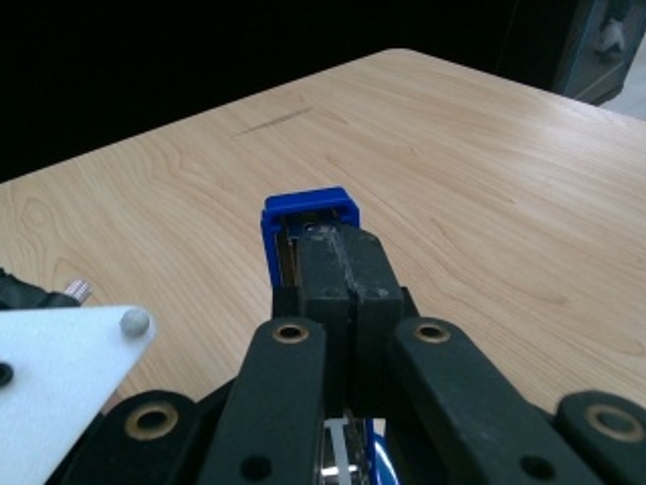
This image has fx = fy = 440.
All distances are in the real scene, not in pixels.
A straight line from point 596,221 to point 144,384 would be 0.301 m long.
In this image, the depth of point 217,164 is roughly 0.382 m.
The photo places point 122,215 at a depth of 0.332 m.
